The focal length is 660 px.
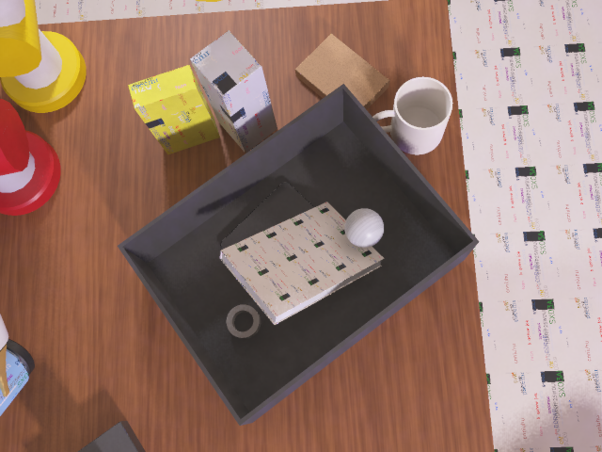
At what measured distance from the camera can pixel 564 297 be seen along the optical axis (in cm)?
165.3

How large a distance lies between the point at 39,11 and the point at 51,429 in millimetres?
1439

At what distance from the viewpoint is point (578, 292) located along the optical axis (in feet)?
5.43

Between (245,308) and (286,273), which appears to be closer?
(286,273)

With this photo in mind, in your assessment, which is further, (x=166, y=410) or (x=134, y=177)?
(x=134, y=177)

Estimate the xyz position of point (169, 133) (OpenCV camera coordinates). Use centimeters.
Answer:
(-20.2, -14.3, 101.0)

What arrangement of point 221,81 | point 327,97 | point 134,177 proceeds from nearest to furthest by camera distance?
point 221,81
point 327,97
point 134,177

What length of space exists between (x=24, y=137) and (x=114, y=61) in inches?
8.88

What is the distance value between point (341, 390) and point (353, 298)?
0.14 meters

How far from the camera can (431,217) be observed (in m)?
0.98

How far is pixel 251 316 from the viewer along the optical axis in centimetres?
99.8

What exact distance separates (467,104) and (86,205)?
1137 mm

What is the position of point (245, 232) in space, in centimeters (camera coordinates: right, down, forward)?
(-8.6, 1.0, 102.4)

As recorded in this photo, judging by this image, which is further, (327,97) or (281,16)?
(281,16)

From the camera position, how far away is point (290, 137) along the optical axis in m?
0.98

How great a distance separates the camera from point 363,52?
1103mm

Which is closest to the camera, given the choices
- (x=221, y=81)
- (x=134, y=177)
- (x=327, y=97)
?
(x=221, y=81)

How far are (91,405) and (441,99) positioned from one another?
703mm

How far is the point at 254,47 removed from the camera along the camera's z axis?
3.672 ft

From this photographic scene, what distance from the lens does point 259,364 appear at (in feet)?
3.21

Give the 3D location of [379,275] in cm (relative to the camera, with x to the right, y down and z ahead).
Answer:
(12.0, 7.5, 100.1)

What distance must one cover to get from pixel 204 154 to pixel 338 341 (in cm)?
37.2

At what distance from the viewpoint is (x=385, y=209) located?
1.03 metres
